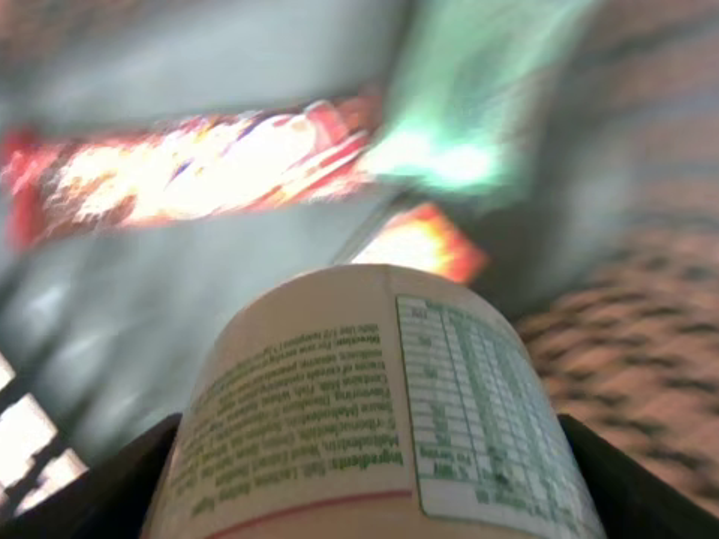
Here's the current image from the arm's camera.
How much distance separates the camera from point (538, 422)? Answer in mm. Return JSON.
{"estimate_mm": 74}
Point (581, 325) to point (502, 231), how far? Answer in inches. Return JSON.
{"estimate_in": 2.8}
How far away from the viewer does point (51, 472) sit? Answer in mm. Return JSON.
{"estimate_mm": 240}
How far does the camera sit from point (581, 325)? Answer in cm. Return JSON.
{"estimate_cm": 28.3}
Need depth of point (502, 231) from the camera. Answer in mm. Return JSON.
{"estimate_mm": 301}
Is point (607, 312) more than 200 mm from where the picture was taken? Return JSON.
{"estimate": true}
